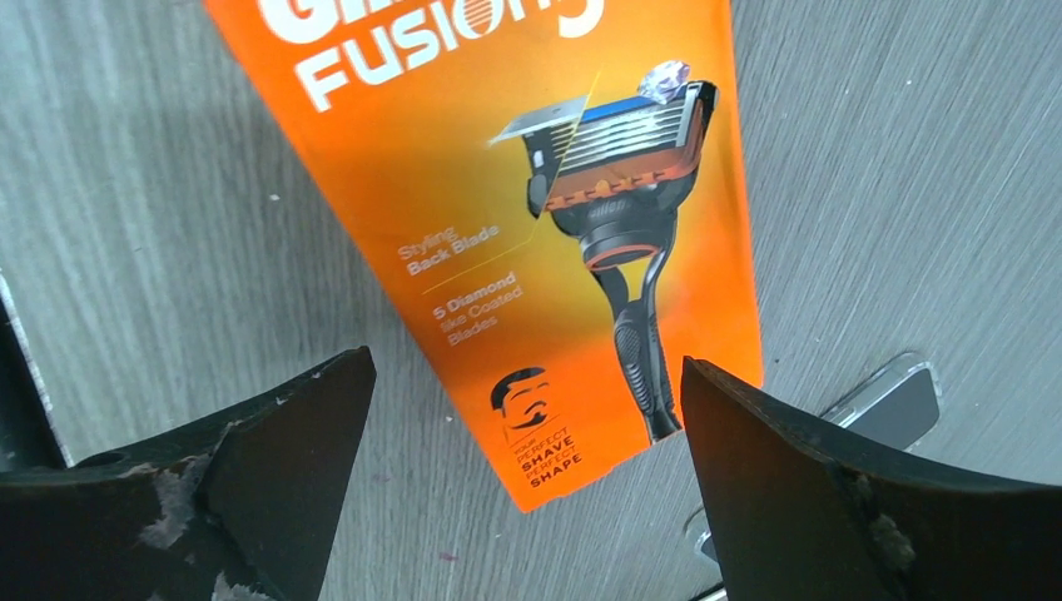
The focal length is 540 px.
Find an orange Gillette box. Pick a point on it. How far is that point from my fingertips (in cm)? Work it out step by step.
Where the fingertips would meet: pixel (522, 363), depth ≈ 14.9 cm
Orange Gillette box: pixel (510, 128), depth ≈ 11.8 cm
Forward = object depth − fingertip depth = 11.8 − 14.9 = -3.1 cm
Right of the fingertips ≈ -0.2 cm
Down from the fingertips ≈ -5.5 cm
Straight-line distance = √(forward² + right² + down²) = √((-3.1)² + (-0.2)² + (-5.5)²) = 6.3 cm
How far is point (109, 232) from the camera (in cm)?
12.3
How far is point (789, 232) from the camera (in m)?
0.195
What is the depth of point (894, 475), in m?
0.067
